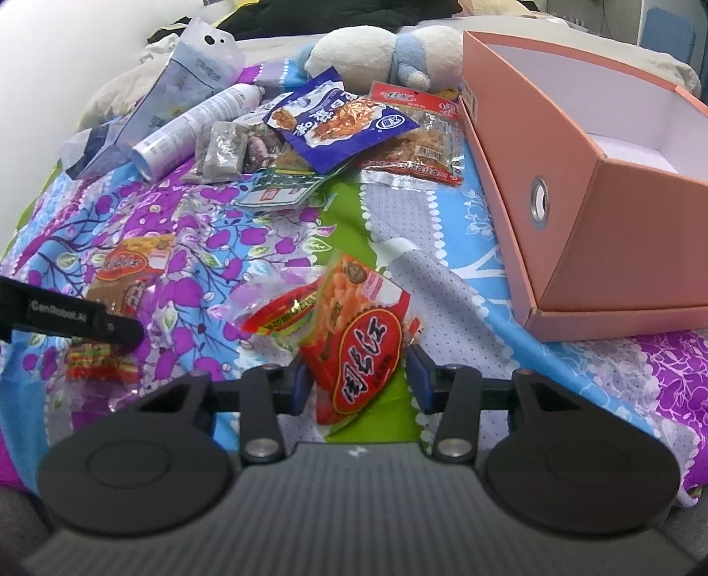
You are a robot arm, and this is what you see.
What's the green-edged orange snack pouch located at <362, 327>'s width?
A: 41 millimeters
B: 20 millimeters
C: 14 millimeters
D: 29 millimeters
A: 41 millimeters
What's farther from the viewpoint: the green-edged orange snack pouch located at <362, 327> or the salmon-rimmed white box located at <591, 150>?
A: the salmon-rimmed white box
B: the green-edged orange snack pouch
B: the green-edged orange snack pouch
